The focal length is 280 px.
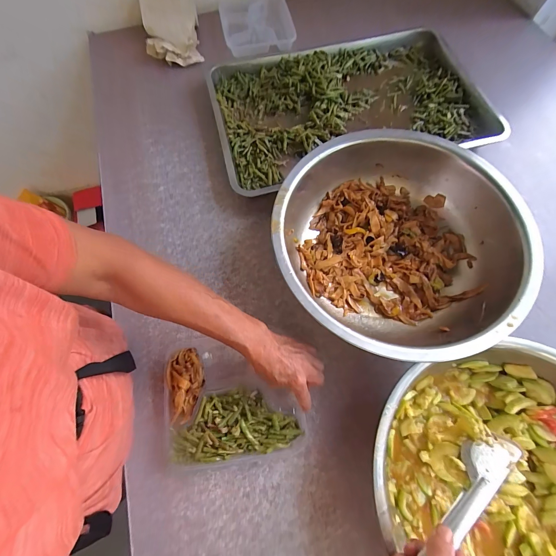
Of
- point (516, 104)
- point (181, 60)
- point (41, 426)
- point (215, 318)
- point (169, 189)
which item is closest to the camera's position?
point (41, 426)

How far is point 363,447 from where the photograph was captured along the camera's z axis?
44.9cm

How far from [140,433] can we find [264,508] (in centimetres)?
22.0

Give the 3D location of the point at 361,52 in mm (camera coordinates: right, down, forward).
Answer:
(192, -523, 657)

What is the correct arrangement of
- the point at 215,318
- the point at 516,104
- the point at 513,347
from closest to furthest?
the point at 215,318, the point at 513,347, the point at 516,104

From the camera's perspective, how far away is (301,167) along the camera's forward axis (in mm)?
476

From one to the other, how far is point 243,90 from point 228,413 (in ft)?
2.300

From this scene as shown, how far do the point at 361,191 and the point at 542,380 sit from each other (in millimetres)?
407

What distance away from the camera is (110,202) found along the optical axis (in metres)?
0.614

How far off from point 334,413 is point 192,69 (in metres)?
0.874

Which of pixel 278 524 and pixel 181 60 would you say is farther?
pixel 181 60

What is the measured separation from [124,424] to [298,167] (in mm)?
457

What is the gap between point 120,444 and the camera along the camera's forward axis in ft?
1.164

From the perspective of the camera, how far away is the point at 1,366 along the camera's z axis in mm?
196

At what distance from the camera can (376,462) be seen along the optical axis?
353mm

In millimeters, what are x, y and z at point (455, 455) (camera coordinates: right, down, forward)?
(219, 219, 359)

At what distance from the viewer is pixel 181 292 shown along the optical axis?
0.332m

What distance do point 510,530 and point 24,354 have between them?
0.600 metres

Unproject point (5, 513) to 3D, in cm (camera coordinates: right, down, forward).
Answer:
(-18.2, 15.8, 18.3)

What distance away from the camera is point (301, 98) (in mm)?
649

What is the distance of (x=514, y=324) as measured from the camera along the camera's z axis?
15.23 inches

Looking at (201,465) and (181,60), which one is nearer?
(201,465)

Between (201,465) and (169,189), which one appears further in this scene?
(169,189)
